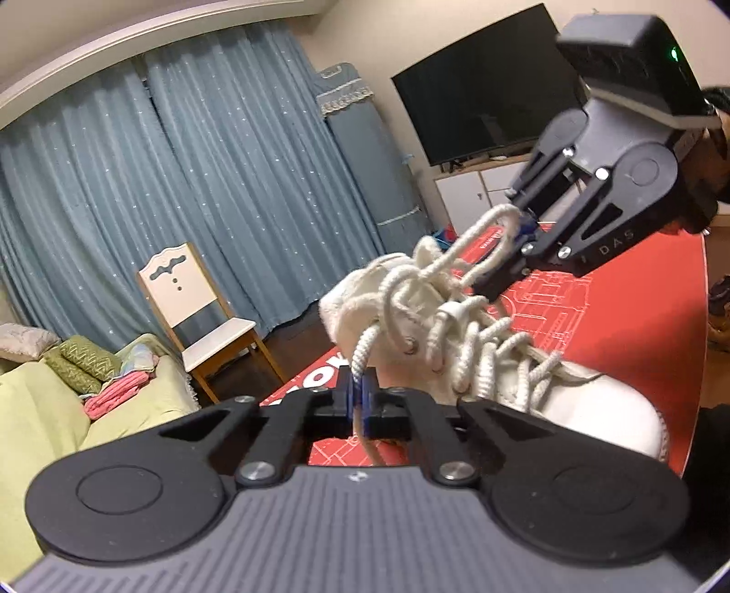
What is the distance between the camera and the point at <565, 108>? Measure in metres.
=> The camera is 1.322 m from the point at <565, 108>.
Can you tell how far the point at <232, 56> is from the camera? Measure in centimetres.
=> It's 212.6 cm away.
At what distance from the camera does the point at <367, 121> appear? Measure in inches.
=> It's 92.0 in away.
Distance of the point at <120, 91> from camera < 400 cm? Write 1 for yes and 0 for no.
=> 1
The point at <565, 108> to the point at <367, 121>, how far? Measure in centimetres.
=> They're about 145.9 cm apart.
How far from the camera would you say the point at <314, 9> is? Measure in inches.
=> 85.6 in.
